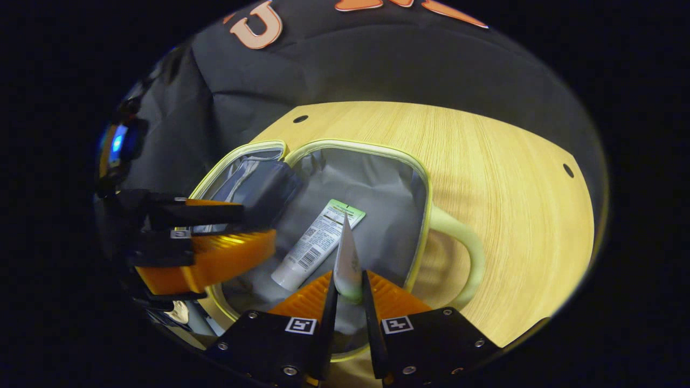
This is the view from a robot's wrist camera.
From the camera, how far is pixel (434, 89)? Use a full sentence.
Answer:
In camera coordinates, pixel (434, 89) has a depth of 14.0 in.
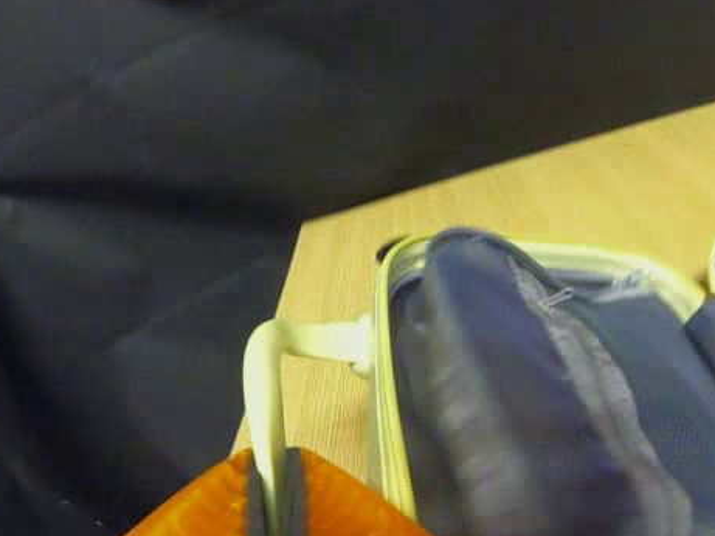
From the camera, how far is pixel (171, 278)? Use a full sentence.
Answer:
In camera coordinates, pixel (171, 278) has a depth of 26.3 in.
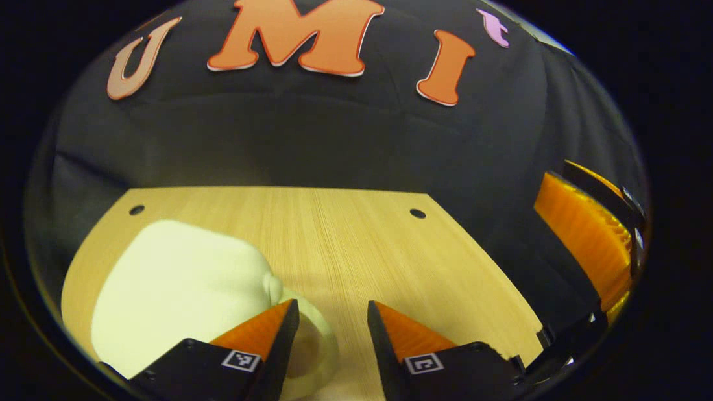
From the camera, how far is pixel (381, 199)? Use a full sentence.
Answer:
In camera coordinates, pixel (381, 199) has a depth of 23.0 in.
